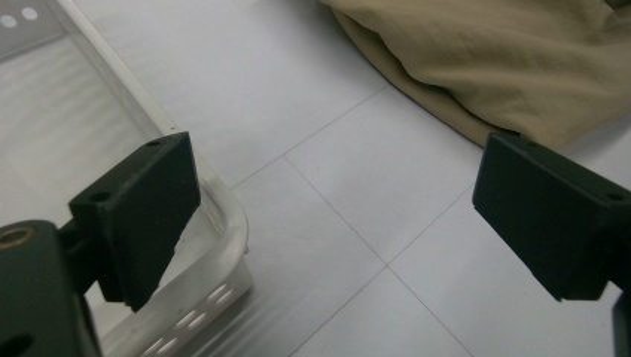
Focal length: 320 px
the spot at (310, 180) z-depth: 19.8 centimeters.
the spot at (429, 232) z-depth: 18.3 centimeters.
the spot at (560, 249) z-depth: 7.0 centimeters.
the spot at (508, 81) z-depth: 19.6 centimeters.
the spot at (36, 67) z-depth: 24.1 centimeters.
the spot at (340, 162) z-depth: 20.5 centimeters.
